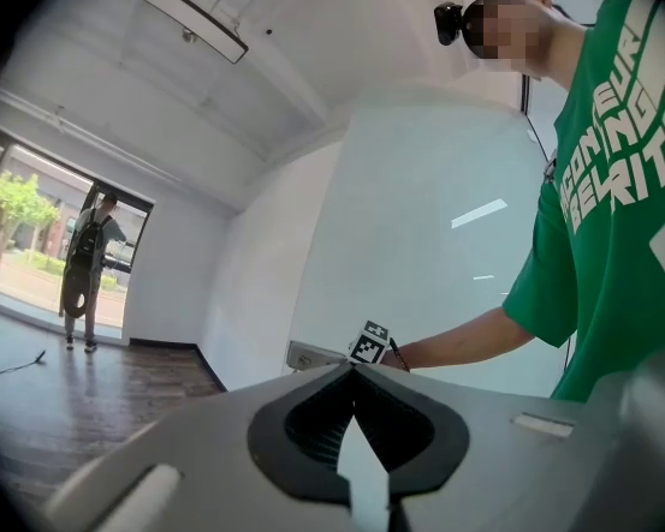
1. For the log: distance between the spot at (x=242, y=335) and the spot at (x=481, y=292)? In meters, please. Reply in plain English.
Just about 1.7 m.
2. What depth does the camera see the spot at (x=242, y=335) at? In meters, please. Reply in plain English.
Somewhere near 1.5 m.
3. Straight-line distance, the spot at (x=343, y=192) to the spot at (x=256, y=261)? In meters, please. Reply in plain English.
My estimate is 1.0 m.
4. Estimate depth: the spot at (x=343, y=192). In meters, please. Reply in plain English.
Estimated at 1.2 m.
